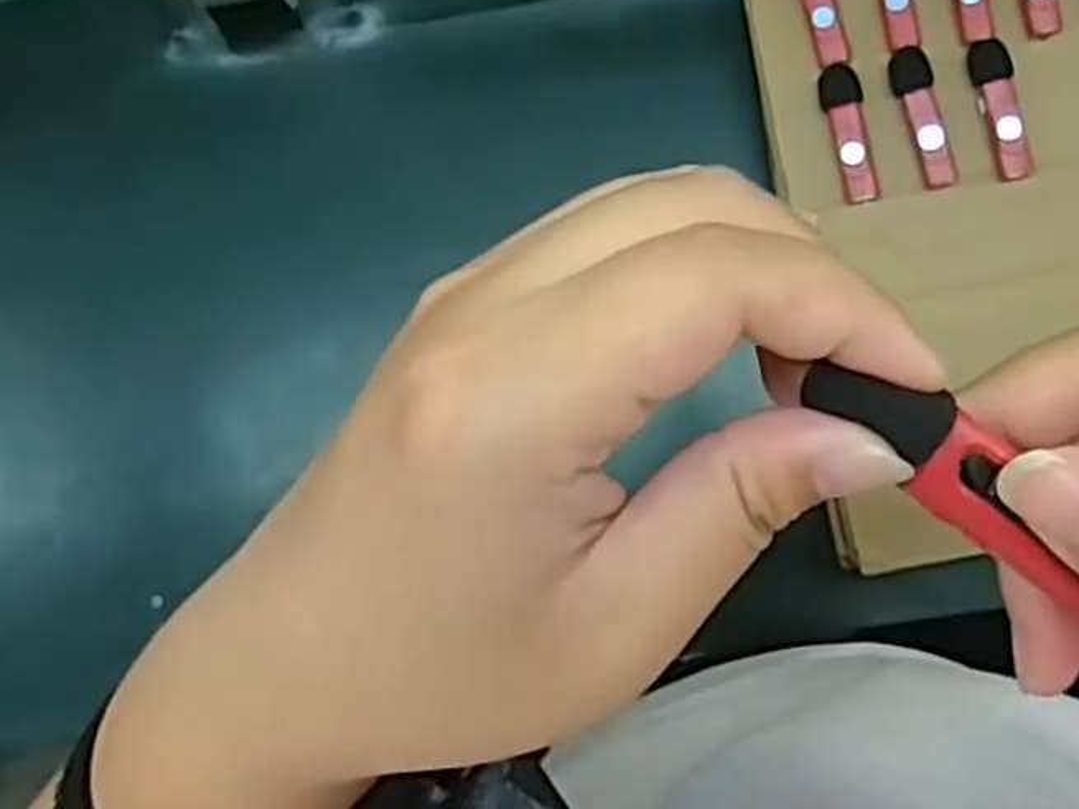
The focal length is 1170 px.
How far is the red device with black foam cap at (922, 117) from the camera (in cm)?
54.7
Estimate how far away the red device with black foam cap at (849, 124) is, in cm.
54.8
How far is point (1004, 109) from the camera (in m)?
0.540
